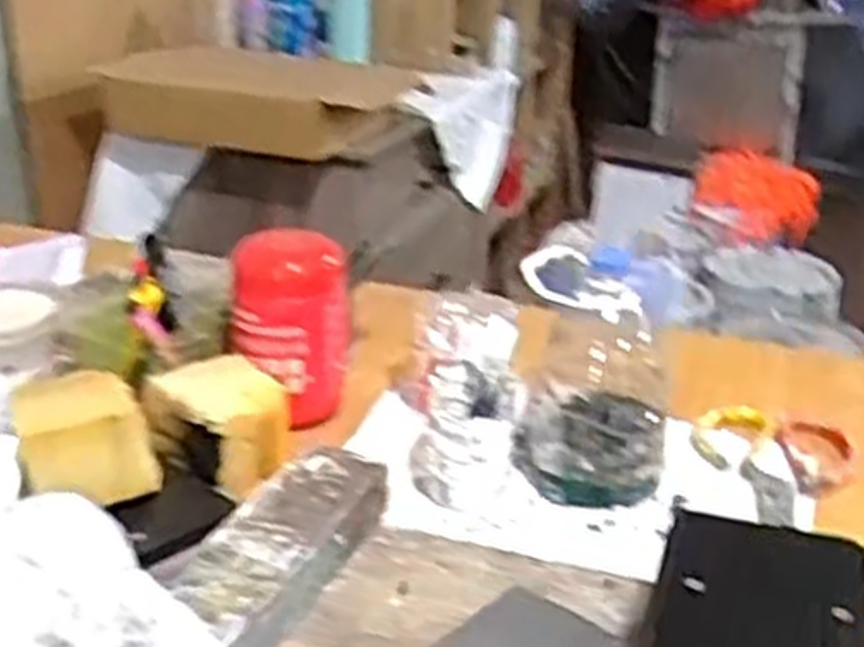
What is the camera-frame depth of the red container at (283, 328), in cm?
87.3
